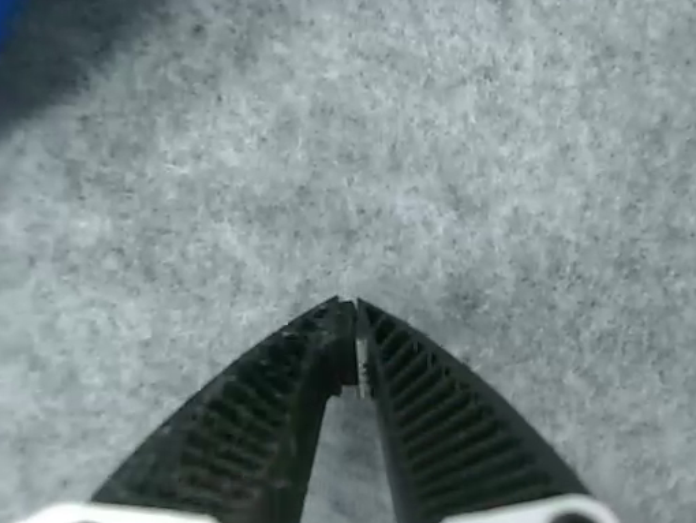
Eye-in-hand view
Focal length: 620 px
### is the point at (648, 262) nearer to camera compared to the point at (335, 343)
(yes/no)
No.

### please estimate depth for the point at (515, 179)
About 0.138 m.

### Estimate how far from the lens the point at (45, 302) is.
About 0.129 m.

